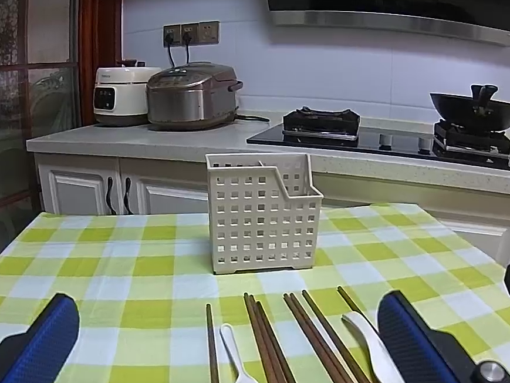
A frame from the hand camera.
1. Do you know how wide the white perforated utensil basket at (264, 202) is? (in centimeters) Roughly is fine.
About 15 centimetres.
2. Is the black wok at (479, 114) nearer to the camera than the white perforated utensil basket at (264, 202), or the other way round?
The white perforated utensil basket.
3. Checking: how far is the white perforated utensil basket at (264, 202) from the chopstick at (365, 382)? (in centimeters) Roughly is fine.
About 25 centimetres.
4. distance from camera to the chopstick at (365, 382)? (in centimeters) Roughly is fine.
About 28 centimetres.
